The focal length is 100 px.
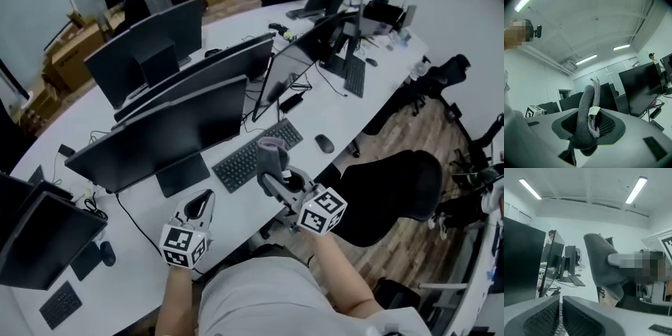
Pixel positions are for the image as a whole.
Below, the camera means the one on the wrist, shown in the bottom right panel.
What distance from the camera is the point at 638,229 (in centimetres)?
423.5

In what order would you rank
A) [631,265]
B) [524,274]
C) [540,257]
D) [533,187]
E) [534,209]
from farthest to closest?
[534,209] > [533,187] > [540,257] > [524,274] > [631,265]

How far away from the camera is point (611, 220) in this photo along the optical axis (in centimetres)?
423.7

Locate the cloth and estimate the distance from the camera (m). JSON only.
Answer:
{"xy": [600, 263], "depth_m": 0.220}

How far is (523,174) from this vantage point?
2.38 meters

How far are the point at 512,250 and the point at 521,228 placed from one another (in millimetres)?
68

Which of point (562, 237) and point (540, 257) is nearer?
point (540, 257)

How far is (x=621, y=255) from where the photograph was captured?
21.4 cm

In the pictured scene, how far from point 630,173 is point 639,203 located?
1.62 m

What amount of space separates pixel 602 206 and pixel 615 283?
15.214 feet

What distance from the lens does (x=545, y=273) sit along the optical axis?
0.42m

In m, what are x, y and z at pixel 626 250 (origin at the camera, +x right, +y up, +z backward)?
(1.616, 0.048, -4.124)

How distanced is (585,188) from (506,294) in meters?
4.14

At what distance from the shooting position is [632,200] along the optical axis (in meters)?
2.69

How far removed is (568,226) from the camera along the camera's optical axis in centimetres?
412.9

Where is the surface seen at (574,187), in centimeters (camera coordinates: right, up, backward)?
(-41.7, 253.1, -337.2)

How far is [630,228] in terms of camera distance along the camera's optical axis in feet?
13.86

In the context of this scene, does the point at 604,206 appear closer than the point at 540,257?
No
